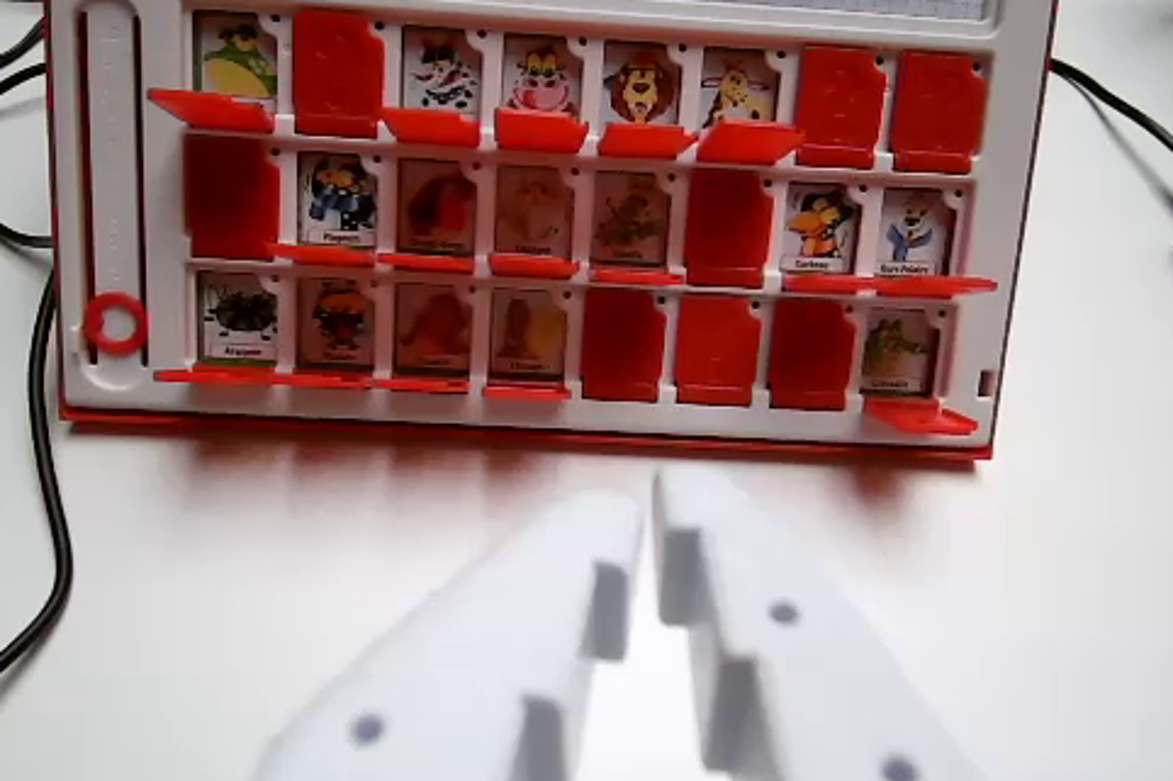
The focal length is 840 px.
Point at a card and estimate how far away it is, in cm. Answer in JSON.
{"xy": [631, 232], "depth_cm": 27.4}
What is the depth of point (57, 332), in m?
0.27
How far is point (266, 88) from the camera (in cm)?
25.9
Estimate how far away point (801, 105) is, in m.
0.27
